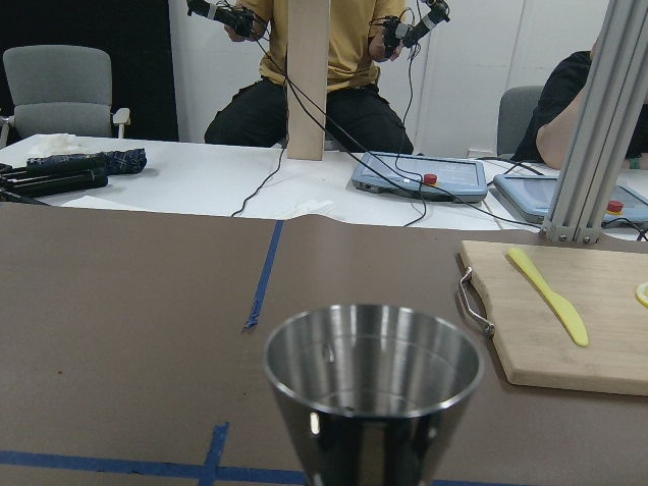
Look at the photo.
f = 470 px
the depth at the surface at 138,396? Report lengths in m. 0.37 metres
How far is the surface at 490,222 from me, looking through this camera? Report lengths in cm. 95 centimetres
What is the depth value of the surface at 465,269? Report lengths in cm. 56 centimetres
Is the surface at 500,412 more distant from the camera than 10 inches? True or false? true
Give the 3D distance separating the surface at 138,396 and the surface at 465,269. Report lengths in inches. 15 inches
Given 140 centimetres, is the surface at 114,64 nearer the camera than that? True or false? false
